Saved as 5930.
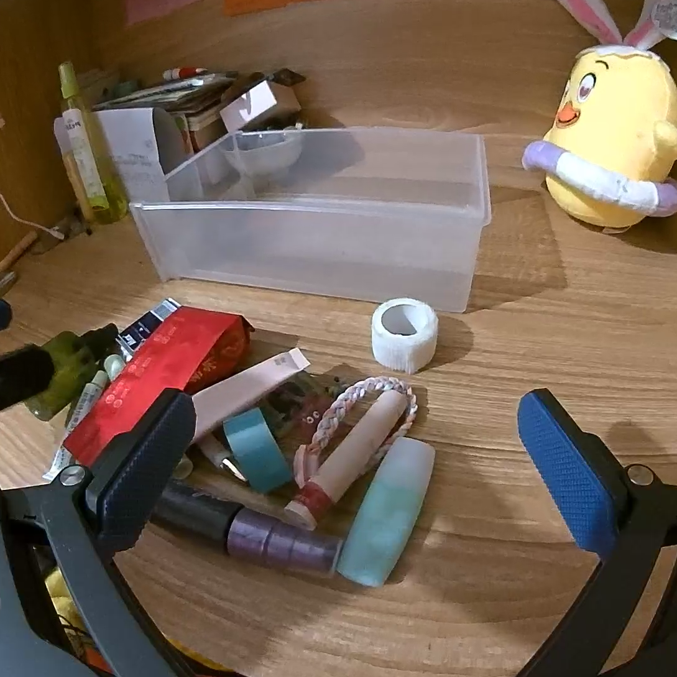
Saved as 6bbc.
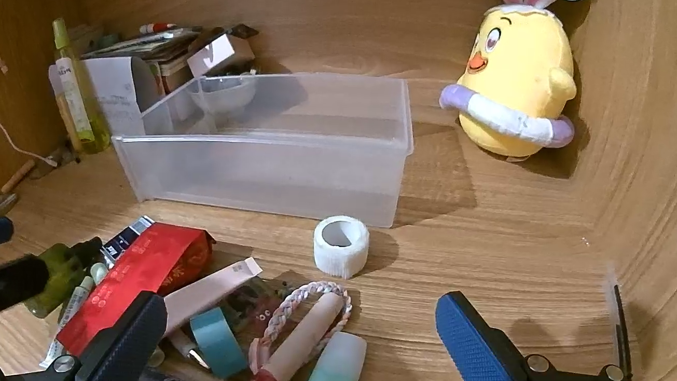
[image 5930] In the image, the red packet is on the left.
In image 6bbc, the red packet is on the left.
